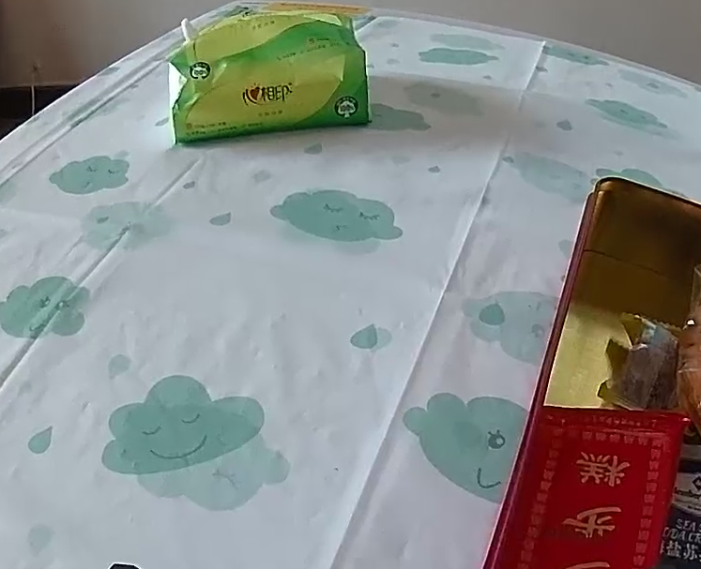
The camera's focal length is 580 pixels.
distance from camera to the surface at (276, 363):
24.5cm
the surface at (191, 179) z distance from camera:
35.6cm
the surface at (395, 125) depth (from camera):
39.7cm
